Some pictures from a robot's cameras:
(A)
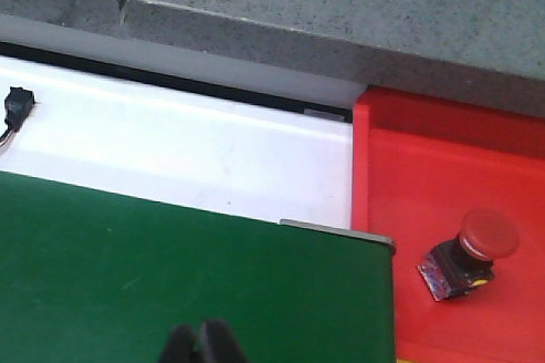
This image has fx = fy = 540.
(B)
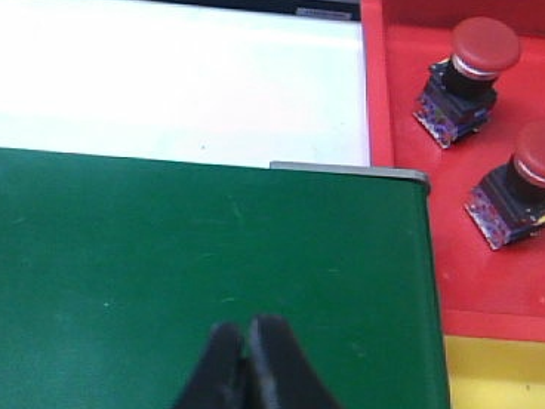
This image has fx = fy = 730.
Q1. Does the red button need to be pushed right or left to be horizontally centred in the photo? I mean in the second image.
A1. Left.

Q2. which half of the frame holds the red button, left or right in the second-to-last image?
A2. Right.

